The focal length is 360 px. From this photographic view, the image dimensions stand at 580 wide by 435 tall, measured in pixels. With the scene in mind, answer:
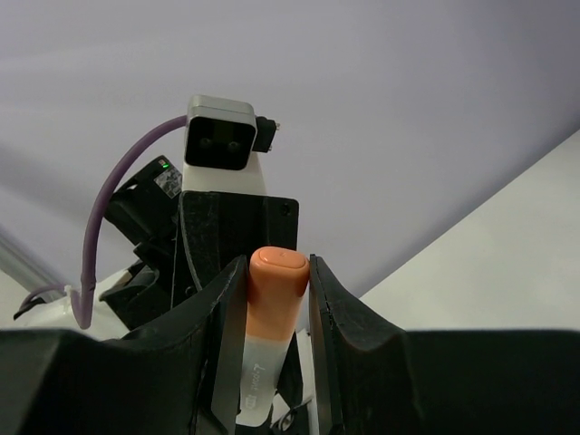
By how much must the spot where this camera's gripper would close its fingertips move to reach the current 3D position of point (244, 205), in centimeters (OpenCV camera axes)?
(-2.5, -2.9, 8.0)

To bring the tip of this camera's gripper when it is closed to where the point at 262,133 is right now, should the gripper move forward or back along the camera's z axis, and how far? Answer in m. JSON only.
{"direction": "forward", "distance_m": 0.091}

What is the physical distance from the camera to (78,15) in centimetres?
55.2

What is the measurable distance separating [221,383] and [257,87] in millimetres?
576

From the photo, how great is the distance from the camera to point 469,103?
2.011 ft

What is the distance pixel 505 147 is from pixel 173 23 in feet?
1.978

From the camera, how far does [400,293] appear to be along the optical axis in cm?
59.1

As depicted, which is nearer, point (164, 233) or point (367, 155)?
point (164, 233)

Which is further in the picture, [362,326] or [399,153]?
[399,153]

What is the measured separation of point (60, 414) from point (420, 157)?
672 millimetres

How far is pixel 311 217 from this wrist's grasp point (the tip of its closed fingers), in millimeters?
527

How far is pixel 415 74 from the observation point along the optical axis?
59.7 cm

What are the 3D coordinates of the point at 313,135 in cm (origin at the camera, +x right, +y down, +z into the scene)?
(3.7, -14.7, 62.5)

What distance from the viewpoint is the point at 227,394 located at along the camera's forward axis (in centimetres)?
9.0

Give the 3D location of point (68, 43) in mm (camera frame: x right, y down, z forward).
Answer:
(-355, -280, 563)

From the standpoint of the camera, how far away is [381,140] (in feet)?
2.067

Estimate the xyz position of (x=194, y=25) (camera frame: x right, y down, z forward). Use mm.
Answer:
(-154, -308, 563)

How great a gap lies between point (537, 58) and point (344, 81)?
0.324m

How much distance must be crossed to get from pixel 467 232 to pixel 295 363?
507 millimetres

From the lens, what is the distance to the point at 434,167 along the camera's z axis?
64.7 cm

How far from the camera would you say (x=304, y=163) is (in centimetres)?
64.1

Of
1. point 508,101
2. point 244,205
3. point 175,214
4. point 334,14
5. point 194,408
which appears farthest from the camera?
point 508,101

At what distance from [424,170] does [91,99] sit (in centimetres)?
58.8

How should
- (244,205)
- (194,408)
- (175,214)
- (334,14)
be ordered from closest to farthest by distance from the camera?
(194,408), (244,205), (175,214), (334,14)

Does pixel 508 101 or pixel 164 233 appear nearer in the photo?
pixel 164 233

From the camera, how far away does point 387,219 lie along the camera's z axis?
67.8cm

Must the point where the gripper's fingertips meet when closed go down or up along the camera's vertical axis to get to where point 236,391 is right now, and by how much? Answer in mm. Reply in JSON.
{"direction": "down", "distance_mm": 31}
